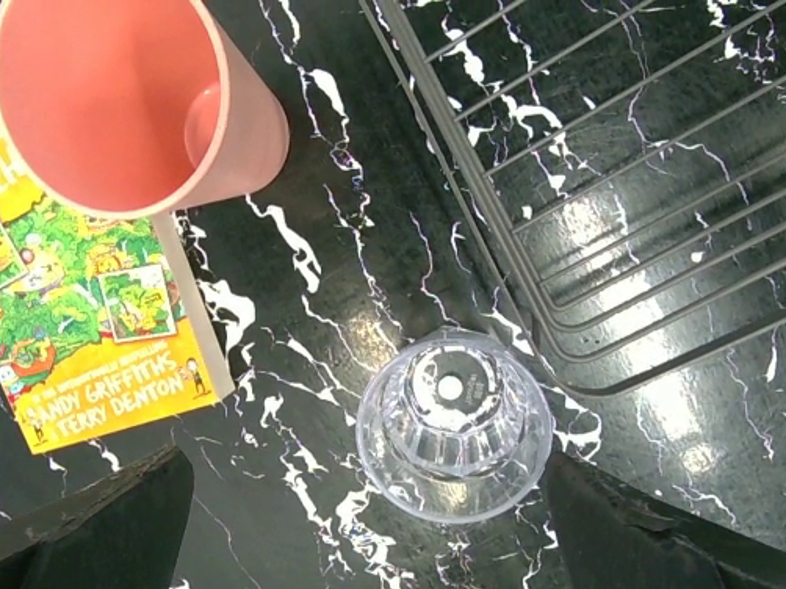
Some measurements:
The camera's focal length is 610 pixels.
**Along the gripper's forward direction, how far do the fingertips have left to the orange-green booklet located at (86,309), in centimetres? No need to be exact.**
Something like 17 centimetres.

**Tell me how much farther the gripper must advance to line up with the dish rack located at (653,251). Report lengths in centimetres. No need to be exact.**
18 centimetres or so.

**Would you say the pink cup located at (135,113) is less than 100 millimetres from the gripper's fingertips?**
No.

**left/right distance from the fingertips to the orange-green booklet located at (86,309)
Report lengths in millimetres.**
About 163 millimetres left, I think.

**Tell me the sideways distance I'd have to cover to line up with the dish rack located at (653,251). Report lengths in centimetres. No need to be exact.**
Best guess: 14 centimetres right.

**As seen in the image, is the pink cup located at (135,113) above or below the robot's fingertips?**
In the image, the pink cup located at (135,113) is above the robot's fingertips.

